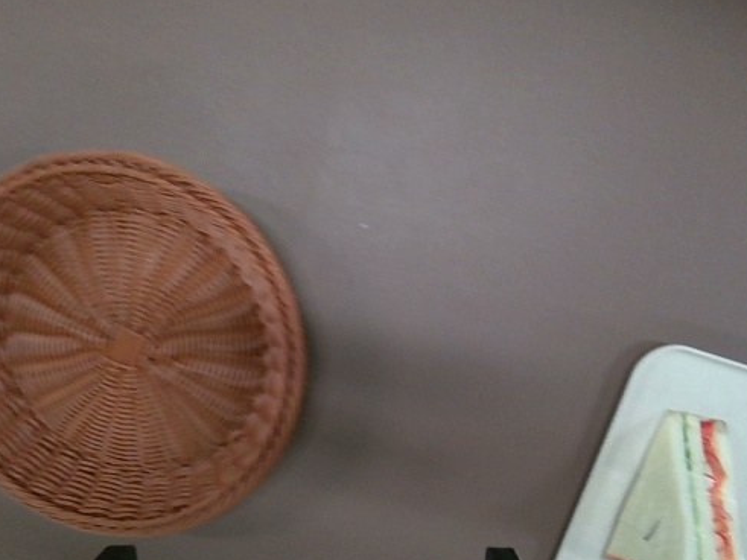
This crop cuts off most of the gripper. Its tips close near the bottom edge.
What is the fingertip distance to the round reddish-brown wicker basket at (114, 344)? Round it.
37 cm.
